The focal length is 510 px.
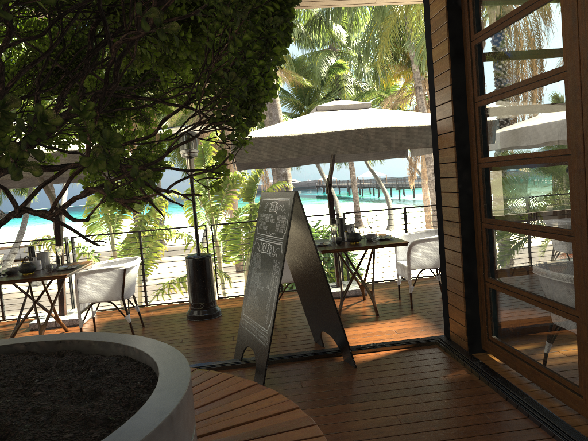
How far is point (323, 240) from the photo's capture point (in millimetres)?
5898

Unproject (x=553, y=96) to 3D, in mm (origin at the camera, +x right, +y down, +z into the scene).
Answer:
(1472, -651, 2891)

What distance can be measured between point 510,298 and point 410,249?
188 cm

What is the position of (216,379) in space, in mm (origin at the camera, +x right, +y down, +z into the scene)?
(-380, 832, 2506)

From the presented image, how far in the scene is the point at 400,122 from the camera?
465 cm

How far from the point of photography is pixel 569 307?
2.90m

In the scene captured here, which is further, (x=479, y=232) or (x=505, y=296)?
(x=479, y=232)

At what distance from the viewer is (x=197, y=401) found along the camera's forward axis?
2259mm

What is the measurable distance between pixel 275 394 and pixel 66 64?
186 cm

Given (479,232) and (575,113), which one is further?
(479,232)

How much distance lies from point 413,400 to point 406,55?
24079mm

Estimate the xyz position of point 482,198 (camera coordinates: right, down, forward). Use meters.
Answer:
(1.41, -0.09, 3.82)

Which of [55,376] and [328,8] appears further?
[328,8]

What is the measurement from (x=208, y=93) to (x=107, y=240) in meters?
46.3

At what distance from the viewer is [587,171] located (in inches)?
103

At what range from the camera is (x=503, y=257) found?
3603 mm

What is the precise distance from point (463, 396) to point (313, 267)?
1.37 m

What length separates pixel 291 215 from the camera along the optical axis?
3684mm

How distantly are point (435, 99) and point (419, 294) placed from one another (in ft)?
8.86

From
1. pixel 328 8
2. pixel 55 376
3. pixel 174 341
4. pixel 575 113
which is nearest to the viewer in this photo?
pixel 55 376

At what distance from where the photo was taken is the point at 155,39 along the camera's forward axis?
1.57 m

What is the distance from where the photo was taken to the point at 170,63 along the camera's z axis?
1910mm

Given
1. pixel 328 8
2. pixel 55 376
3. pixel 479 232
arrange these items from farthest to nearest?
1. pixel 328 8
2. pixel 479 232
3. pixel 55 376
